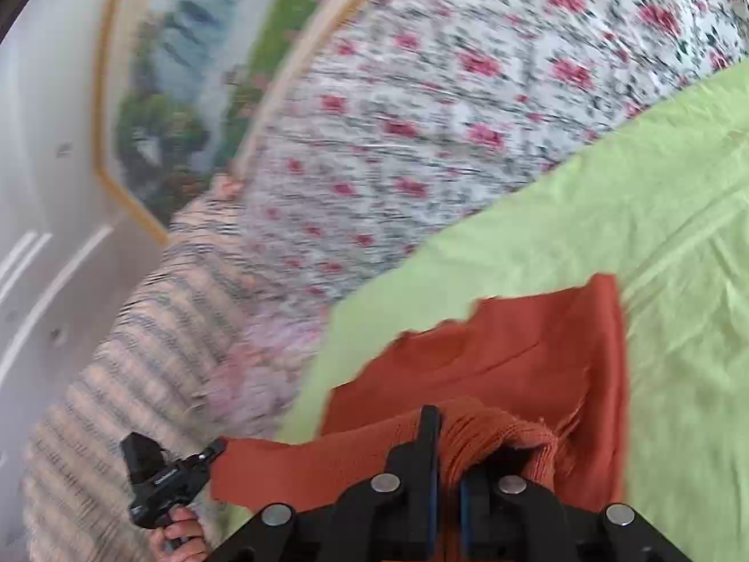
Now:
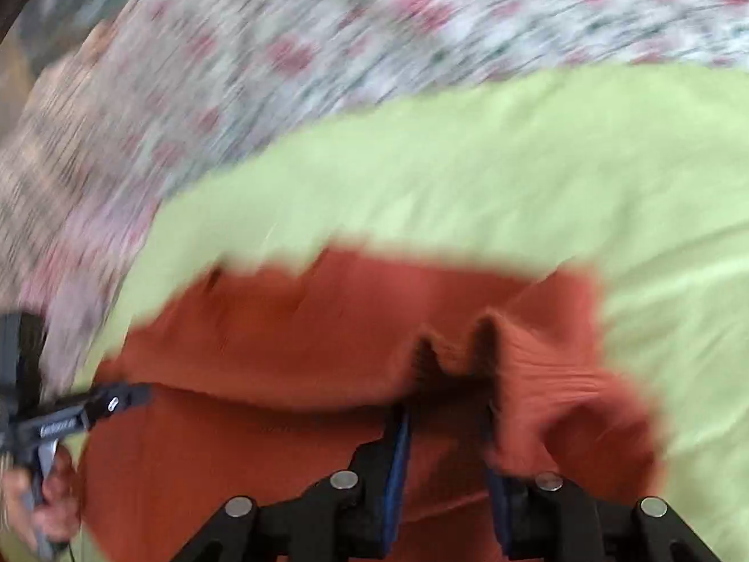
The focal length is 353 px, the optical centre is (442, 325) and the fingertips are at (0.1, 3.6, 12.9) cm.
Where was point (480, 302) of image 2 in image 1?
[560, 314]
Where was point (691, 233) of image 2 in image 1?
[672, 228]
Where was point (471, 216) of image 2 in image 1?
[555, 265]
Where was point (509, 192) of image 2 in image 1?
[572, 244]
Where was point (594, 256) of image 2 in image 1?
[620, 264]
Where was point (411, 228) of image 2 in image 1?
[524, 282]
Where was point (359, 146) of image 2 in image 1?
[479, 239]
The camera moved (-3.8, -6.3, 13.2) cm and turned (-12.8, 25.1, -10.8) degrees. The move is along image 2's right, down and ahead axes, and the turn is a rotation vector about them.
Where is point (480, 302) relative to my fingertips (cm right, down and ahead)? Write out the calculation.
Same point in image 1: (560, 314)
Lens distortion: too large to triangulate
Depth ≈ 18.0 cm
Right of the camera = (x − centre x) × depth ÷ focal length = (480 − 442) × 18.0 ÷ 353 = 1.9 cm
Down from the camera = (y − centre y) × depth ÷ focal length = (302 − 325) × 18.0 ÷ 353 = -1.2 cm
From the fingertips = (right, down, depth) − fingertips = (1.9, -1.2, 18.0) − (0.1, 3.6, 12.9) = (1.8, -4.8, 5.1) cm
Would closing now pinch that exact spot? no
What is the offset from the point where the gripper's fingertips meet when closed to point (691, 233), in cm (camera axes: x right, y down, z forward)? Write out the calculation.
Same point in image 1: (672, 228)
Lens distortion: large, but it has little effect on this depth
Without the rotation = (672, 228) rotated by (12.8, -25.1, 10.8) degrees = (519, 189)
Parallax in x = 519 − 691 = -172 px
Pixels from centre = 519 − 442 = 77 px
Depth = (focal length × move right − pixels from centre × move ahead) ÷ parallax = (353 × (-3.8) − 77 × 13.2) ÷ (-172) = (-1341.4 − 1016.4) ÷ (-172) = -2357.8 ÷ (-172) = 13.7 cm
Right of the camera ≈ 12.2 cm
Down from the camera ≈ -4.5 cm
From the fingertips = (right, down, depth) − fingertips = (12.2, -4.5, 13.7) − (0.1, 3.6, 12.9) = (12.1, -8.1, 0.8) cm
Would closing now pinch that exact spot? no
